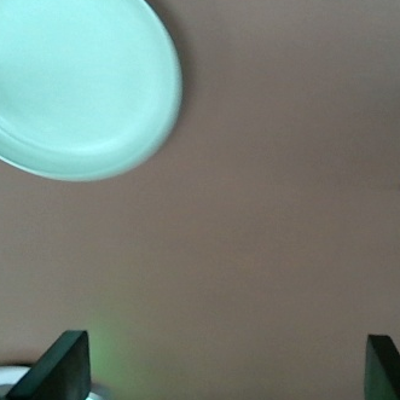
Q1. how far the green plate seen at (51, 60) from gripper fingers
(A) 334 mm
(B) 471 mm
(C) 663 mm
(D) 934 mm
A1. A

